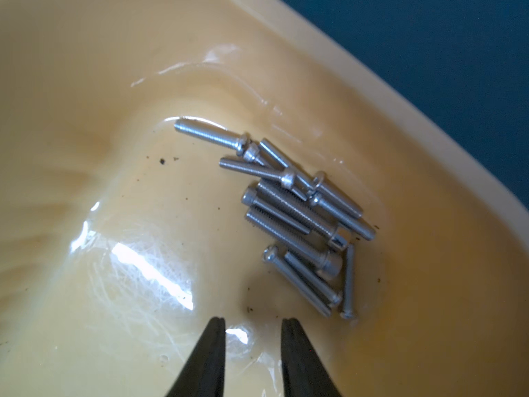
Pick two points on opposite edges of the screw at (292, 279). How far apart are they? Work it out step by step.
Real size: about 4.4 cm
Edge pixels: (266, 249), (325, 316)
Apparent size = sqrt((325 - 266)^2 + (316 - 249)^2) = 89 px
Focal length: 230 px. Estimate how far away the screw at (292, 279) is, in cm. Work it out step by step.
Depth = focal length * real size / apparent size = 230 * 4.4 / 89 = 11.4 cm
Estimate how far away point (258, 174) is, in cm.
10.9
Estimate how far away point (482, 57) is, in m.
0.12
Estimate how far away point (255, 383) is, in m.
0.12
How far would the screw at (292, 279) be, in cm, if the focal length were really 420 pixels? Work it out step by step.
Depth = focal length * real size / apparent size = 420 * 4.4 / 89 = 20.8 cm
